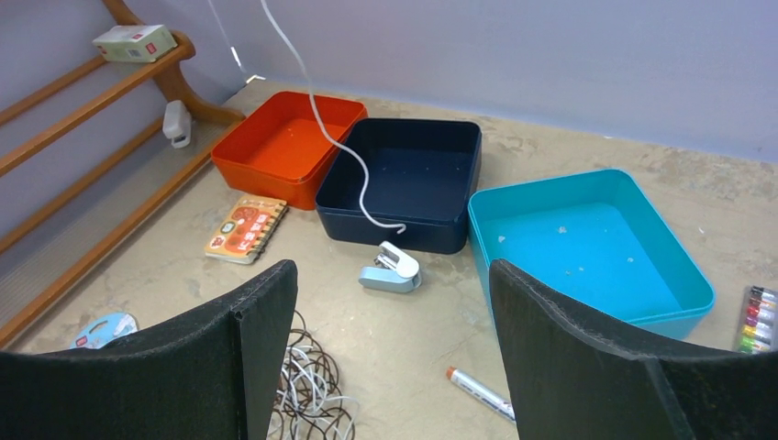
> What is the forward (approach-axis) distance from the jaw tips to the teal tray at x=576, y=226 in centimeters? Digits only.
21.2
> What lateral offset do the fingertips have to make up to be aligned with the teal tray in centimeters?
21.5 to the right
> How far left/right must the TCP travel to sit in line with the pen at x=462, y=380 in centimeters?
6.3 to the right
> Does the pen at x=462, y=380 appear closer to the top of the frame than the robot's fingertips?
no
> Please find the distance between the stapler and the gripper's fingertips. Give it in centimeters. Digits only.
29.0
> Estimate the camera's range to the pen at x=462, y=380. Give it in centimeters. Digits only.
36.8
